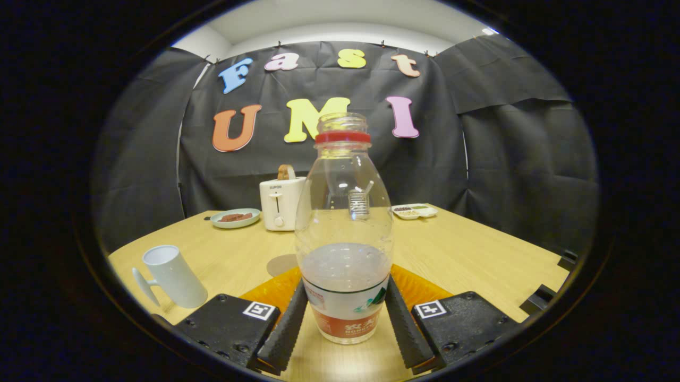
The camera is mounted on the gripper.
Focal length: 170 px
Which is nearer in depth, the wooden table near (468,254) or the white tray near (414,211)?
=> wooden table
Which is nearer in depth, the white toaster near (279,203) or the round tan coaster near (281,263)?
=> round tan coaster
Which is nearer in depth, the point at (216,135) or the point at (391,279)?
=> point at (391,279)
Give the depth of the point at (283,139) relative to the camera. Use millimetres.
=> 774
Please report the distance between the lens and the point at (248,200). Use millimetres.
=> 780
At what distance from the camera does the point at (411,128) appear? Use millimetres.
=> 816
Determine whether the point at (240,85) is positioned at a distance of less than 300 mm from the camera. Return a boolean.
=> false
